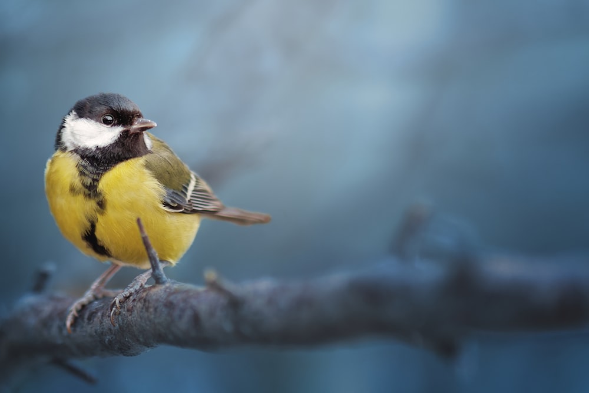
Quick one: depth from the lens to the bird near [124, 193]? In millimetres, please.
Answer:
273
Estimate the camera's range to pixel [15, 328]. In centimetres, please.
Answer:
31.3
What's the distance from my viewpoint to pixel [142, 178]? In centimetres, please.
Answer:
28.0
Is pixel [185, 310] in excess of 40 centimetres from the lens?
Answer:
No.
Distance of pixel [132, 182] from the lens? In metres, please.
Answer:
0.277
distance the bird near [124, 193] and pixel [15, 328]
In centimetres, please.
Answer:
8.0
